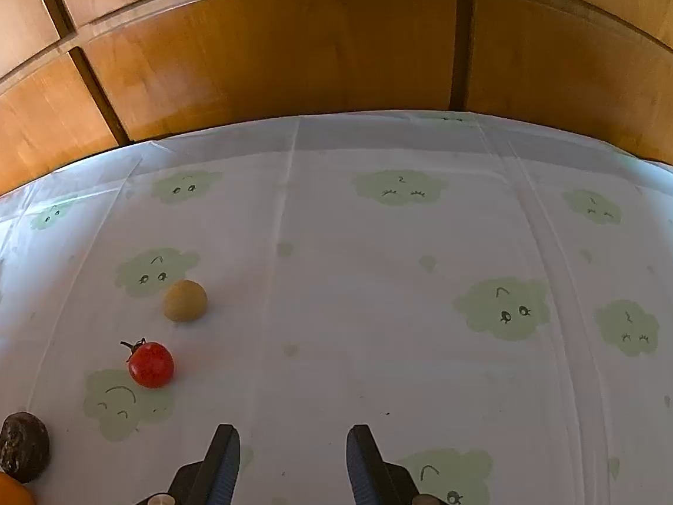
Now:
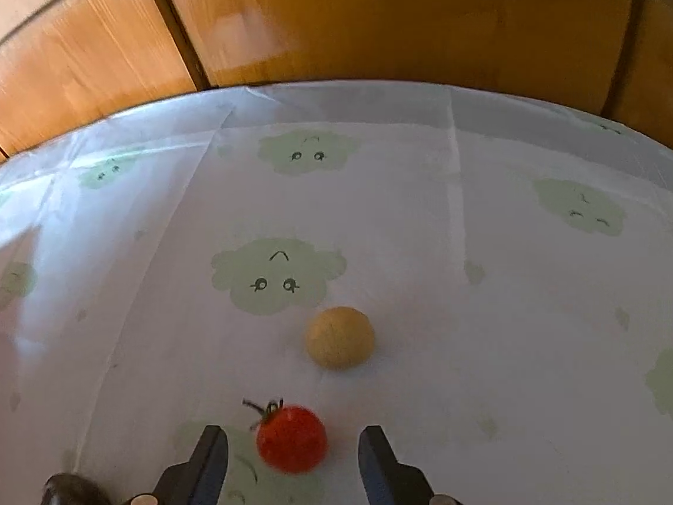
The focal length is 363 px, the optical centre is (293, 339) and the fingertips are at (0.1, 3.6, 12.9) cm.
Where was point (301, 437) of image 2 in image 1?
[155, 362]
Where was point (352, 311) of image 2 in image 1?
[190, 282]
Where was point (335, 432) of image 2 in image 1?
[180, 361]
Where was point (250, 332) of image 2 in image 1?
[135, 309]
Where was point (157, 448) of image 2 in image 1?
[76, 392]
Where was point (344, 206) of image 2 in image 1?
[202, 221]
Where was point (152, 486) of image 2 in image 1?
[71, 421]
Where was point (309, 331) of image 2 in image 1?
[164, 299]
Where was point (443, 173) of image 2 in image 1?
[277, 184]
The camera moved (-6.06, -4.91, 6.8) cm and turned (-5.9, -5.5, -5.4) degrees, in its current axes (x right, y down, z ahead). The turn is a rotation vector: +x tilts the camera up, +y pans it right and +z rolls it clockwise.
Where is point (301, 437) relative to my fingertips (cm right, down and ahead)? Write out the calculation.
Match in image 1: (155, 362)
Lens distortion: small
Corrected for the turn = (155, 362) rotated by (5.9, 5.5, 5.4) degrees = (194, 313)
Shift in y = 313 - 437 = -124 px
Pixels from centre = 313 - 339 = -26 px
Depth = (focal length * move down - pixels from centre * move ahead) / shift = (363 * (-4.91) - (-26) * 6.8) / (-124) = (-1782.33 - (-176.8)) / (-124) = -1605.53 / (-124) = 12.9 cm
Right of the camera = (x - centre x) * depth / focal length = (301 - 293) * 12.9 / 363 = 0.3 cm
Down from the camera = (y - centre y) * depth / focal length = (437 - 339) * 12.9 / 363 = 3.5 cm
Offset = (right, down, depth) - fingertips = (0.3, 3.5, 12.9) - (0.1, 3.6, 12.9) = (0.2, -0.1, 0.0) cm
Between the fingers? yes
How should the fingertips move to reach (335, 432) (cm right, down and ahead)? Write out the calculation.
Match in image 1: (180, 361)
Lens distortion: small
Corrected for the turn = (180, 361) rotated by (5.9, 5.5, 5.4) degrees = (217, 315)
Shift in x = 217 - 335 = -118 px
Pixels from centre = 217 - 293 = -76 px
Depth = (focal length * move right - pixels from centre * move ahead) / shift = (363 * (-6.06) - (-76) * 6.8) / (-118) = (-2199.78 - (-516.8)) / (-118) = -1682.98 / (-118) = 14.3 cm
Right of the camera ≈ 1.7 cm
Down from the camera ≈ 3.8 cm
Offset = (right, down, depth) - fingertips = (1.7, 3.8, 14.3) - (0.1, 3.6, 12.9) = (1.6, 0.2, 1.4) cm
Between the fingers? maybe
